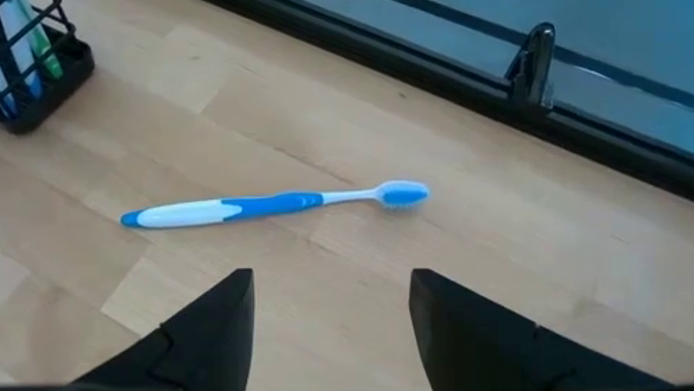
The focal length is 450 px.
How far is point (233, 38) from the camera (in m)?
0.34
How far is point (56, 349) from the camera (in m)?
0.23
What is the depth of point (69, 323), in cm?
23.8
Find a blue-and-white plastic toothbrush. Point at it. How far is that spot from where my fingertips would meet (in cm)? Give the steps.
Where the fingertips would meet: at (339, 288), depth ≈ 10.9 cm
Blue-and-white plastic toothbrush: at (398, 193), depth ≈ 26.7 cm
Forward = object depth − fingertip depth = 26.7 − 10.9 = 15.8 cm
Right of the fingertips ≈ 5.0 cm
Down from the fingertips ≈ -2.9 cm
Straight-line distance = √(forward² + right² + down²) = √(15.8² + 5.0² + (-2.9)²) = 16.8 cm
